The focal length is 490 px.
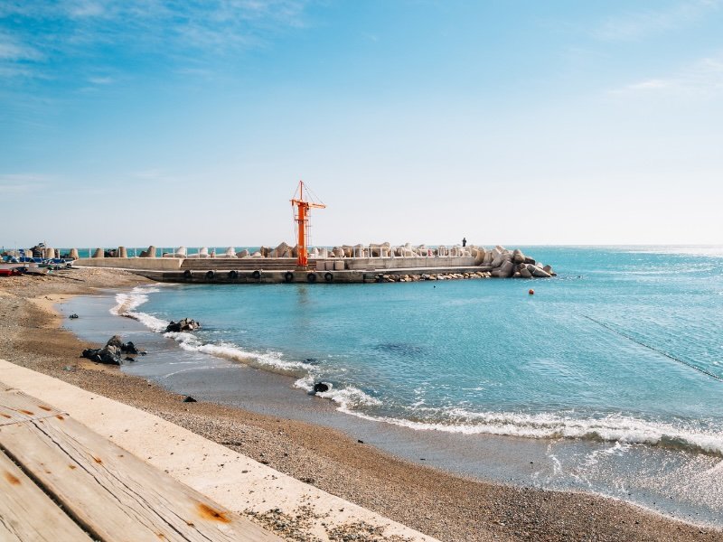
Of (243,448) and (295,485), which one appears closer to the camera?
(295,485)

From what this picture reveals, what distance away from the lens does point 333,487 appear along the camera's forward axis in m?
5.48

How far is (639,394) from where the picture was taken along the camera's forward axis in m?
11.0

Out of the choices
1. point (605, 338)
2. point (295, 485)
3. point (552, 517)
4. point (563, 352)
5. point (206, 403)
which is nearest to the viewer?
point (295, 485)

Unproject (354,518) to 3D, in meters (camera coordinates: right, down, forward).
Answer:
(-0.04, 1.64, 3.22)

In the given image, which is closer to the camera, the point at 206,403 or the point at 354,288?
the point at 206,403

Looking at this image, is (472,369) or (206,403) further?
(472,369)

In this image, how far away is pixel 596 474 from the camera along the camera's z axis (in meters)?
6.85

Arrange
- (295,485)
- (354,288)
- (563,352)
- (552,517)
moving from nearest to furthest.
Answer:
(295,485) < (552,517) < (563,352) < (354,288)

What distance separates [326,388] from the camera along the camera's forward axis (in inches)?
420

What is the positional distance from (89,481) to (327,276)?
4133 centimetres

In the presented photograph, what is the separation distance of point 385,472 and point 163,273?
41.2 meters

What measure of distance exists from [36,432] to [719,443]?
31.2 feet

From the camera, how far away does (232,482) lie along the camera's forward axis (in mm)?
3990

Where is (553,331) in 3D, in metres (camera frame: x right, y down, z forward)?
(7.79, 2.48, 19.72)

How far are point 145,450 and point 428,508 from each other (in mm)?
3088

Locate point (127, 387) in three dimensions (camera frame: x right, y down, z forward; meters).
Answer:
(-4.72, 2.36, 9.81)

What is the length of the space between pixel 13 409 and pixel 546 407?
945 centimetres

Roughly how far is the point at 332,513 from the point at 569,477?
470 centimetres

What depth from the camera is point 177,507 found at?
1759 millimetres

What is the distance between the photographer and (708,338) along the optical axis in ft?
59.9

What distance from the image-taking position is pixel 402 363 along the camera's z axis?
44.3 feet

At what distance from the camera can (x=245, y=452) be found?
6070 mm
